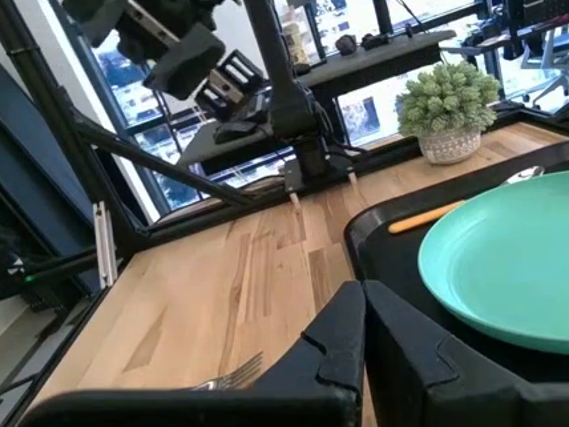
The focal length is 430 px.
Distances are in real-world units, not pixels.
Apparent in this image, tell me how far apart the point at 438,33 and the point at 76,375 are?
116.0cm

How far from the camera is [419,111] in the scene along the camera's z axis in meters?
0.635

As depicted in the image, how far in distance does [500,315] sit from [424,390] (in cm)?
30.7

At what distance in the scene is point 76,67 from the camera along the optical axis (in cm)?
348.1

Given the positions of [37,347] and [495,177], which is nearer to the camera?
[495,177]

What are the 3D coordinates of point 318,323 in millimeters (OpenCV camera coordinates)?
(6, 20, 79)

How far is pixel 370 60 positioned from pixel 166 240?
0.760 metres

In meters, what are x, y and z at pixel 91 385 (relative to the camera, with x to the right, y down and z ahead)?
(-0.202, 0.180, 0.466)

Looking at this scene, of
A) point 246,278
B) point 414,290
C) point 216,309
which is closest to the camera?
point 414,290

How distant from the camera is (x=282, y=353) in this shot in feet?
1.301

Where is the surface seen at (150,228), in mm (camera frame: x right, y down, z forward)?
(-252, 28, 847)

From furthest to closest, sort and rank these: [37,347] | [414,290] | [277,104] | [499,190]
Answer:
[37,347] → [277,104] → [499,190] → [414,290]

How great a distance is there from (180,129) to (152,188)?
535 mm

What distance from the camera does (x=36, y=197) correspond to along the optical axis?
2835mm

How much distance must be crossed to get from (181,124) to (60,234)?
1289 mm

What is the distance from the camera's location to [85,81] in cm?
351.6

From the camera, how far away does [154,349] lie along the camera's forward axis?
48.5cm

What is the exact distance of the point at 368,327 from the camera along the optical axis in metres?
0.085

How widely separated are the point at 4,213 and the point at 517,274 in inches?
118.69

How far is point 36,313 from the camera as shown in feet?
10.879

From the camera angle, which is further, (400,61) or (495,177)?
(400,61)

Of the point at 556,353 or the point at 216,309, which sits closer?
the point at 556,353

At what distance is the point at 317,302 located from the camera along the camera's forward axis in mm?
452
